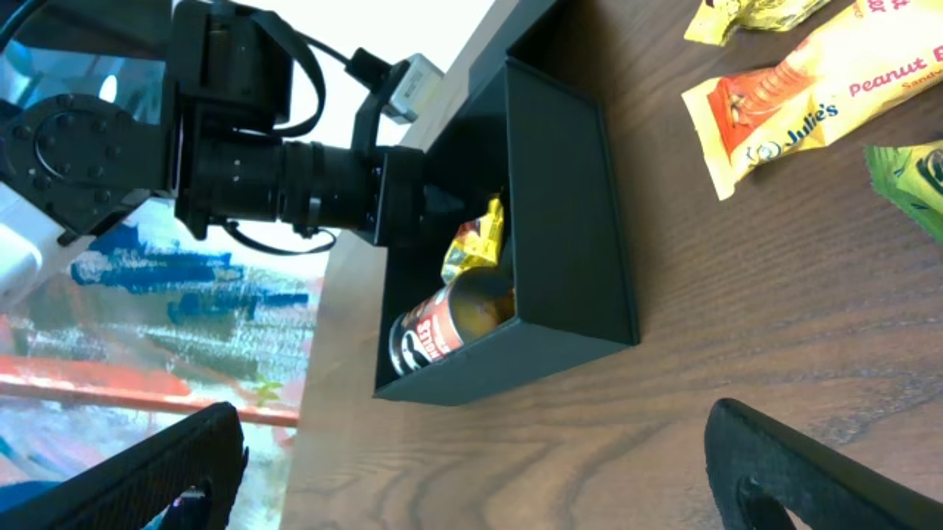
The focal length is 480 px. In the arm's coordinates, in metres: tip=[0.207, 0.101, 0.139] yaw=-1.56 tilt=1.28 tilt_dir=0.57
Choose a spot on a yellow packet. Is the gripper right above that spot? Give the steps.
Yellow packet: at (771, 112)
Spot straight below the gripper: (864, 478)
Offset right in the picture ≈ 0.026 m (measured parallel to the ground, though from here the point appears left of the landing spot)
Offset up in the picture ≈ 0.135 m
Picture right, in the arm's axes = (cos(yaw), sin(yaw)) = (cos(-1.56), sin(-1.56)) = (0.011, -1.000)
Picture up, in the arm's axes = (-sin(yaw), cos(yaw)) = (1.000, 0.011)
Move = offset right × picture right + offset up × picture up = 0.026 × (0.011, -1.000) + 0.135 × (1.000, 0.011) = (0.135, -0.025) m
Goal = tip + move = (0.207, 0.101) + (0.135, -0.025) = (0.342, 0.076) m
Distance to move = √(0.135² + (-0.025)²) = 0.137 m
Lined up (within 0.02 m)? 0.137 ≥ 0.02, so no
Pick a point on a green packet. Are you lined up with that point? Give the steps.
Green packet: at (905, 168)
Spot straight below the gripper: (864, 478)
Offset right in the picture ≈ 0.054 m
Offset up in the picture ≈ 0.082 m
Picture right, in the arm's axes = (cos(yaw), sin(yaw)) = (cos(-1.56), sin(-1.56)) = (0.011, -1.000)
Picture up, in the arm's axes = (-sin(yaw), cos(yaw)) = (1.000, 0.011)
Move = offset right × picture right + offset up × picture up = 0.054 × (0.011, -1.000) + 0.082 × (1.000, 0.011) = (0.083, -0.053) m
Goal = tip + move = (0.207, 0.101) + (0.083, -0.053) = (0.290, 0.048) m
Distance to move = √(0.083² + (-0.053)²) = 0.098 m
Lined up (within 0.02 m)? 0.098 ≥ 0.02, so no
